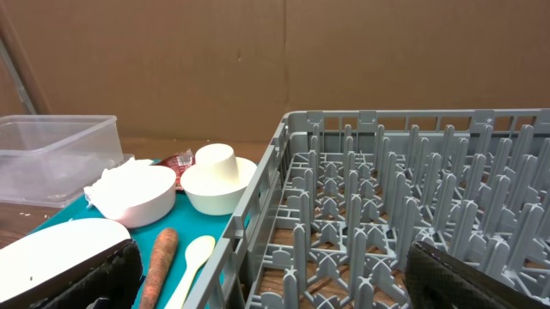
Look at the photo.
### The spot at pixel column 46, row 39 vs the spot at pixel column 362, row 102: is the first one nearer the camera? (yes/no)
no

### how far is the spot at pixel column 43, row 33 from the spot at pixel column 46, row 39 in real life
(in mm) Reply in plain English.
Measured in 3D, the distance from the spot at pixel column 46, row 39 to the spot at pixel column 43, row 33 is 13 mm.

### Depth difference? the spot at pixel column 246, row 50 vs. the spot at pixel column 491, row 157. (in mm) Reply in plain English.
The difference in camera distance, the spot at pixel column 246, row 50 minus the spot at pixel column 491, row 157, is 127 mm.

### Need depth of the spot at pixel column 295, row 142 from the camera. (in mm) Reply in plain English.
By my estimate, the spot at pixel column 295, row 142 is 545 mm from the camera.

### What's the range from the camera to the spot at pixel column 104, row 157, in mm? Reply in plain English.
The spot at pixel column 104, row 157 has a depth from the camera of 556 mm.

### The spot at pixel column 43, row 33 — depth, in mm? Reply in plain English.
The estimated depth of the spot at pixel column 43, row 33 from the camera is 709 mm.

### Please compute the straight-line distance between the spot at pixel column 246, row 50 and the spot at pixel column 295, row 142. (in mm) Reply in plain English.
The real-world distance between the spot at pixel column 246, row 50 and the spot at pixel column 295, row 142 is approximately 226 mm.

